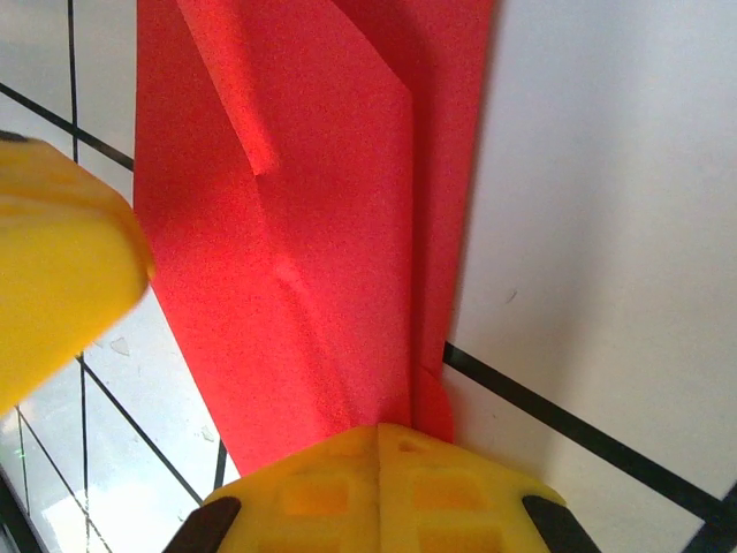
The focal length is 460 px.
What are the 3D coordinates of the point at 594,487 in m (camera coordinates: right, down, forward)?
(0.035, 0.032, 0.069)

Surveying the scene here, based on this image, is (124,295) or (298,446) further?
(298,446)

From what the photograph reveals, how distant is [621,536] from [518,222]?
5.0cm

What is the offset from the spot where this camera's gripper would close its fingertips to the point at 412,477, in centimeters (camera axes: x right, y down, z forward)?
(0.5, -0.4, -2.4)

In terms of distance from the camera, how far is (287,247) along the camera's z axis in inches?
3.79

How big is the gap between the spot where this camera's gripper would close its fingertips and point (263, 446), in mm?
39

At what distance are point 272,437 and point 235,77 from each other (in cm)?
8.5

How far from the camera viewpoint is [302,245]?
0.093 m

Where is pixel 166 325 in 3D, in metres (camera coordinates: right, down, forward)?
(-0.064, 0.014, 0.144)

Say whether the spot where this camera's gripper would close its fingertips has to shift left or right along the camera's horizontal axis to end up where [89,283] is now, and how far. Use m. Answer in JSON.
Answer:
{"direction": "left", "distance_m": 0.044}

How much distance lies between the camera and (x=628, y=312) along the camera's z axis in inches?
2.42

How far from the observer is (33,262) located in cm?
6.2

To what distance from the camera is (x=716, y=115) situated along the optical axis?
0.052 metres

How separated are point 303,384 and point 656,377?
69mm

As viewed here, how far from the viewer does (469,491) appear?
0.225 feet

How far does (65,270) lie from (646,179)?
80 millimetres

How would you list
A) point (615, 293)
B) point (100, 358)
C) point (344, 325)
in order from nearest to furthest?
point (615, 293) < point (344, 325) < point (100, 358)

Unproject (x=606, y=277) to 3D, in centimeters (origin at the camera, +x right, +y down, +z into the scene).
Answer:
(3.3, -0.1, 6.2)

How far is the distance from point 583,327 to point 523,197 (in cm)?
2.1

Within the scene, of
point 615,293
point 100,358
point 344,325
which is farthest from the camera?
point 100,358

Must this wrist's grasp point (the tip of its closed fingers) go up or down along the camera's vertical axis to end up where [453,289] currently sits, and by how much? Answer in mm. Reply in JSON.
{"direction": "up", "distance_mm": 33}

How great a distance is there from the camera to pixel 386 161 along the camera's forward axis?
77 millimetres

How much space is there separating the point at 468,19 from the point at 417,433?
0.069m

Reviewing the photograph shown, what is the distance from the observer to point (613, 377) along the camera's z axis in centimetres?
6.4

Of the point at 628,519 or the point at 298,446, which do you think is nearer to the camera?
the point at 628,519

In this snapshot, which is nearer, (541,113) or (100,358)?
(541,113)

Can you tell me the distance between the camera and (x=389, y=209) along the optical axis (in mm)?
79
